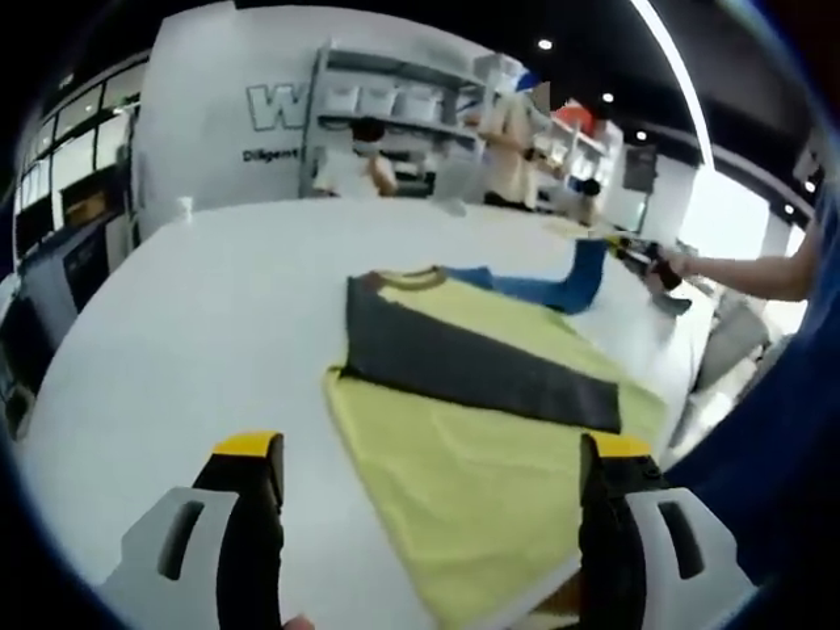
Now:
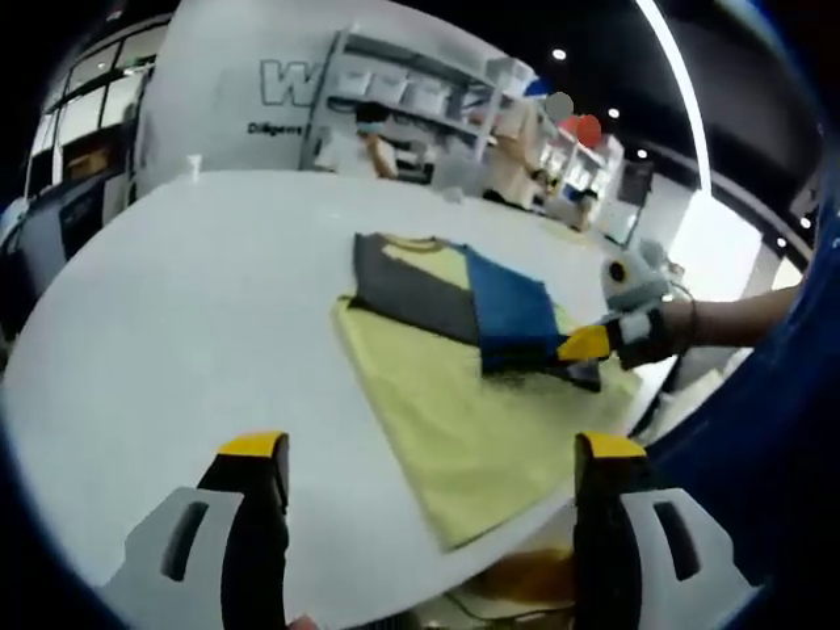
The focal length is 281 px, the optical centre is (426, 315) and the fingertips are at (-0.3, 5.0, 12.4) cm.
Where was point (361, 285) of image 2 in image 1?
[352, 350]
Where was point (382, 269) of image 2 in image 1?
[376, 323]
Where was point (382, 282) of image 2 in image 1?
[376, 340]
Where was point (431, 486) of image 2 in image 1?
[431, 581]
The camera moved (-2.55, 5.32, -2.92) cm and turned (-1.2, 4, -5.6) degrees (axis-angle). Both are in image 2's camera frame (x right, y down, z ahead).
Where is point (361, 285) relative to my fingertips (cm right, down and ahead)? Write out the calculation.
Match in image 1: (352, 350)
Lens distortion: small
Corrected for the turn = (352, 350) rotated by (1.2, -4, 5.6) degrees = (328, 336)
Disparity in y = 336 − 285 = 51 px
Pixels from centre = 336 − 315 = 21 px
Depth = (focal length × move down − pixels from centre × move ahead) / disparity = (281 × 5.32 − 21 × (-2.92)) / 51 = (1494.92 − (-61.32)) / 51 = 1556.24 / 51 = 30.5 cm
Right of the camera ≈ -7.2 cm
Down from the camera ≈ -3.4 cm
Offset = (right, down, depth) − fingertips = (-7.2, -3.4, 30.5) − (-0.3, 5.0, 12.4) = (-6.9, -8.4, 18.1) cm
Between the fingers? no
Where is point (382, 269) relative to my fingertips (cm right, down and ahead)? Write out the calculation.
Match in image 1: (376, 323)
Lens distortion: small
Corrected for the turn = (376, 323) rotated by (1.2, -4, 5.6) degrees = (355, 311)
Disparity in y = 311 − 269 = 42 px
Pixels from centre = 311 − 315 = -4 px
Depth = (focal length × move down − pixels from centre × move ahead) / disparity = (281 × 5.32 − (-4) × (-2.92)) / 42 = (1494.92 − 11.68) / 42 = 1483.24 / 42 = 35.3 cm
Right of the camera ≈ -5.6 cm
Down from the camera ≈ -5.9 cm
Offset = (right, down, depth) − fingertips = (-5.6, -5.9, 35.3) − (-0.3, 5.0, 12.4) = (-5.3, -10.9, 22.9) cm
Between the fingers? no
